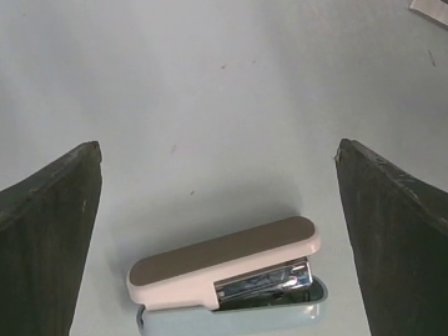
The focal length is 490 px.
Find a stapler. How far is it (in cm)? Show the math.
Pixel: (242, 282)
Opposite edges: (138, 311), (309, 268)
Size in the image = sqrt((309 - 138)^2 + (311 - 268)^2) = 176 px
Real size: about 9.4 cm
Depth = focal length * real size / size in the image = 490 * 9.4 / 176 = 26.2 cm
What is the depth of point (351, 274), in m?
0.294
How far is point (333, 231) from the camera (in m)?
0.287
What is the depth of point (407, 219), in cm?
10.2
